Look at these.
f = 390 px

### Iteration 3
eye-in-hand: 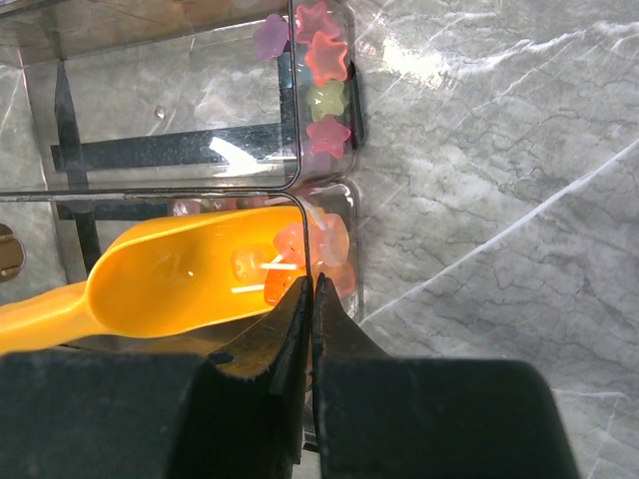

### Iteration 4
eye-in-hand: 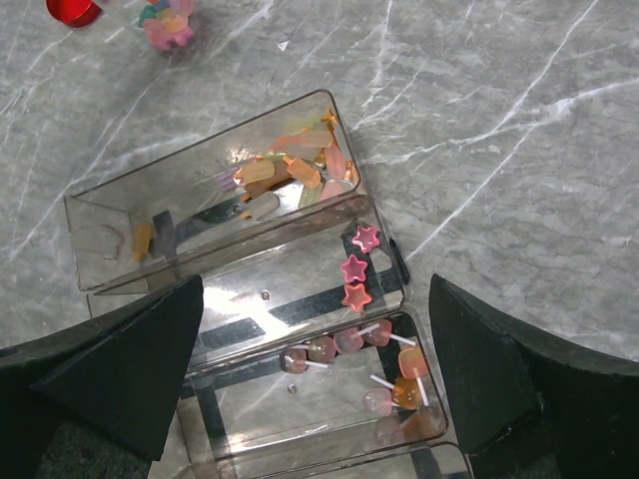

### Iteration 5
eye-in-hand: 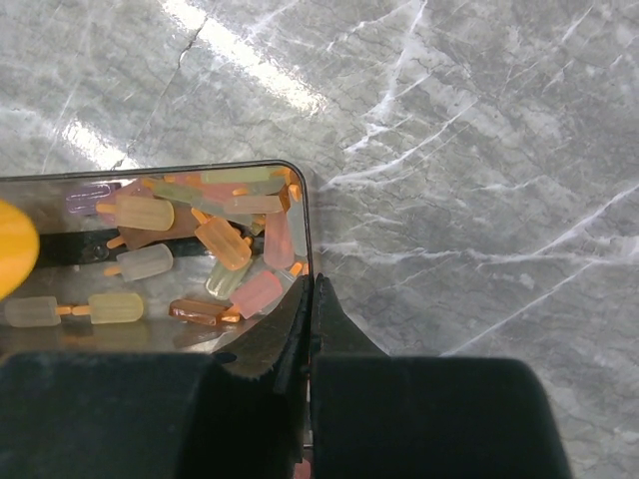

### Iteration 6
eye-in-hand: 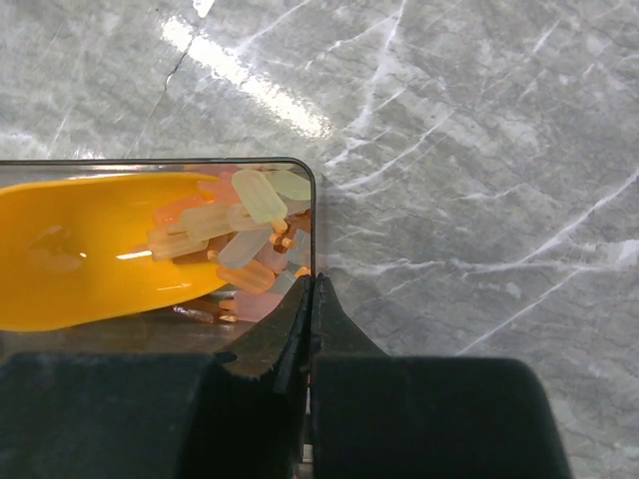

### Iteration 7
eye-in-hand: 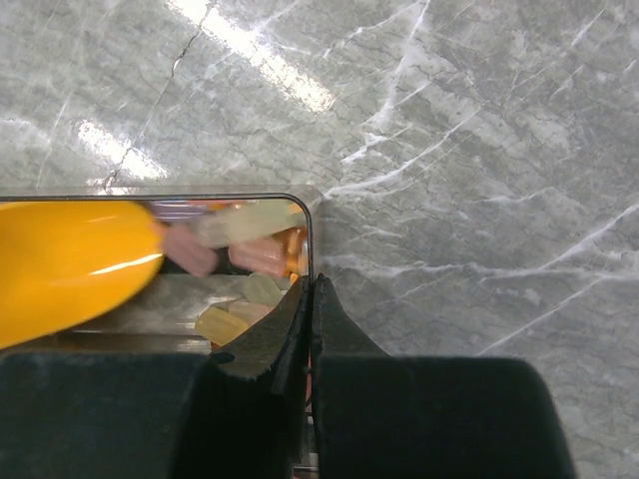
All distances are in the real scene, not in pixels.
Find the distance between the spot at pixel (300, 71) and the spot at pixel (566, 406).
20.8 centimetres.

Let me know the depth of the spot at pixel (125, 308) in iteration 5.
20.3 centimetres.

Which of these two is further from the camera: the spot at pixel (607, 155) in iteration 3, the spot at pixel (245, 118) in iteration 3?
The spot at pixel (245, 118) in iteration 3.

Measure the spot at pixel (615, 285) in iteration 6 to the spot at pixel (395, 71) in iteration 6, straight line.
14.7 centimetres.

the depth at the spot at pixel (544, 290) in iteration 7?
18.5 centimetres.

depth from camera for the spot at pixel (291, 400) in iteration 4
31.6 centimetres.

